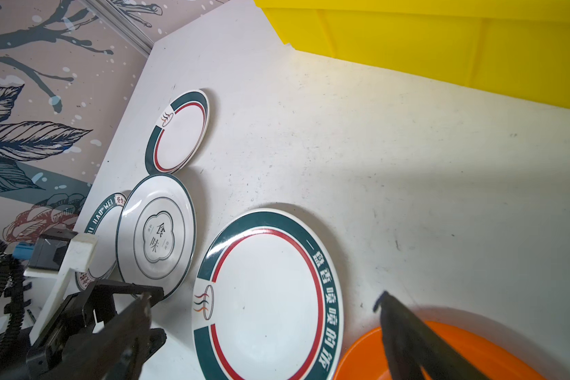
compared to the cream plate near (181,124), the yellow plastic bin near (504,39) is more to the right in this shot.
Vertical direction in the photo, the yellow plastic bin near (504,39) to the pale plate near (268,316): down.
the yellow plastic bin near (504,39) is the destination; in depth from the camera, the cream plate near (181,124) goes closer
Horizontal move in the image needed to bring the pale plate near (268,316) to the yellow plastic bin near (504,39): right.
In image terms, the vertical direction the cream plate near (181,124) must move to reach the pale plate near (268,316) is down.
